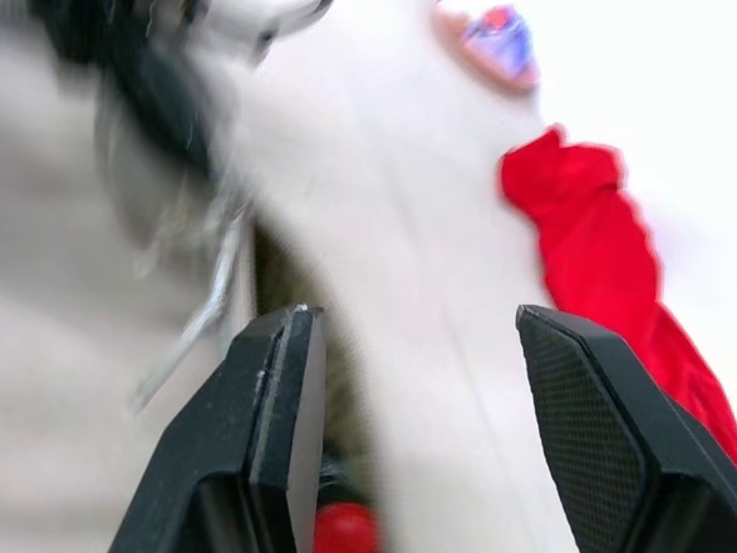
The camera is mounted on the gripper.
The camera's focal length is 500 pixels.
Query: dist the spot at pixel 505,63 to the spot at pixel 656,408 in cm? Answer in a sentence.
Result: The distance from the spot at pixel 505,63 to the spot at pixel 656,408 is 80.8 centimetres.
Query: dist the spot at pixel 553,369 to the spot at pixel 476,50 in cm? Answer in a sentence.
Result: The distance from the spot at pixel 553,369 to the spot at pixel 476,50 is 75.7 centimetres.
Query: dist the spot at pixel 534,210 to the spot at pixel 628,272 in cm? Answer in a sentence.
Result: The distance from the spot at pixel 534,210 to the spot at pixel 628,272 is 11.9 centimetres.
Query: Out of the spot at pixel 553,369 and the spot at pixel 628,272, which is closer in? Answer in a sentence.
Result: Of the spot at pixel 553,369 and the spot at pixel 628,272, the lower depth value goes to the spot at pixel 553,369.
